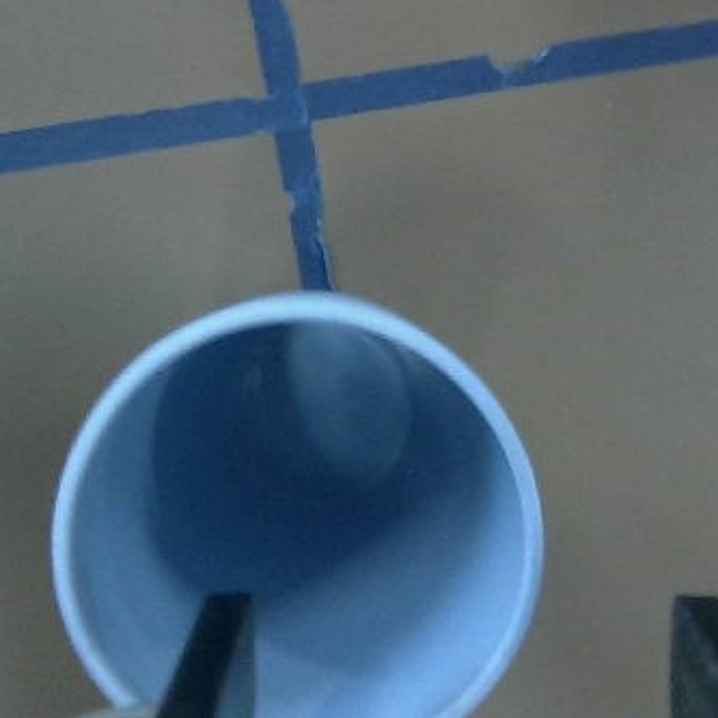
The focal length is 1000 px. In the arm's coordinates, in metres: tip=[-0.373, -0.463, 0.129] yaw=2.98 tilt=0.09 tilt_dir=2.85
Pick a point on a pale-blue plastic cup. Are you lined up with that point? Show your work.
Pale-blue plastic cup: pixel (300, 453)
Where the gripper would land: (387, 440)
Gap right in the image ~ -0.024 m
Gap up in the image ~ -0.004 m
Image right, in the arm's axes = (cos(yaw), sin(yaw)) = (cos(2.98), sin(2.98)) = (-0.987, 0.161)
Image up, in the arm's axes = (-sin(yaw), cos(yaw)) = (-0.161, -0.987)
Move = gap right * image right + gap up * image up = -0.024 * (-0.987, 0.161) + (-0.004) * (-0.161, -0.987) = (0.024, 0.000) m
New position = tip + move = (-0.373, -0.463) + (0.024, 0.000) = (-0.349, -0.463) m
Length of the move = sqrt(0.024**2 + 0.000**2) = 0.024 m
Lined up (within 0.02 m)? 0.024 >= 0.02, so no
